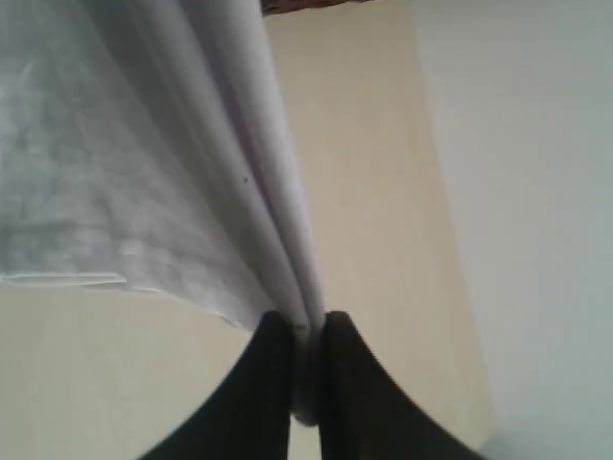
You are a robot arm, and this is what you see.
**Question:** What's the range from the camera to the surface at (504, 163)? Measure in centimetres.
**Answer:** Approx. 53.8 centimetres.

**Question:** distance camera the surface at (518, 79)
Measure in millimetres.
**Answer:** Approx. 488 millimetres.

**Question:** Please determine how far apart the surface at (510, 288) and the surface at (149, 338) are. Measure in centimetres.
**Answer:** Approx. 40.2 centimetres.

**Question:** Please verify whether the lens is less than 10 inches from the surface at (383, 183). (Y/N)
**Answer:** N.

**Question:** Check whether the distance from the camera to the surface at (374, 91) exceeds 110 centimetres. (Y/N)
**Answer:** N.

